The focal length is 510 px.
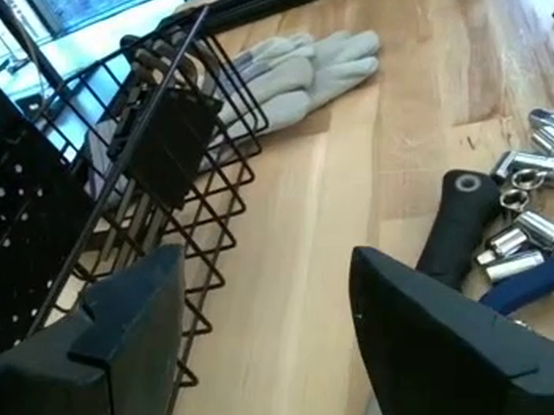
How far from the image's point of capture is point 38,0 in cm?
360.0

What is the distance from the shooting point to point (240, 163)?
1.473 feet

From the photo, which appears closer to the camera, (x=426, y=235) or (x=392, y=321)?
(x=392, y=321)

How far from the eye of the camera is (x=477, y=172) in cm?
31.6

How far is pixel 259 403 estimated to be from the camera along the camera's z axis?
0.931 feet

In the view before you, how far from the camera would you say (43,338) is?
0.06m

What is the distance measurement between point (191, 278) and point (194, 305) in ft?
0.09

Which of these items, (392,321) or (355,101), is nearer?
(392,321)

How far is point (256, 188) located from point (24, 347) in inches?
14.20

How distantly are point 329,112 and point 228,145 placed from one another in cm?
9.4

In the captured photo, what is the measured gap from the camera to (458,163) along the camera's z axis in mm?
358

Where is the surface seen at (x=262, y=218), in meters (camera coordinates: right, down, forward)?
(-0.012, 0.008, 0.391)

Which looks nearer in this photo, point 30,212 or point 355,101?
point 30,212

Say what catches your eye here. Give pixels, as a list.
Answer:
- basket (188,194)

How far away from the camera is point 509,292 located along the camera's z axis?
0.26 meters

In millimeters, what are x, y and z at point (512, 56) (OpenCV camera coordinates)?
(181, -119, 419)

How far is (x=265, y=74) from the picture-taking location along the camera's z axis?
0.49 m

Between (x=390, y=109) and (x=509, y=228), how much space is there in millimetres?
166
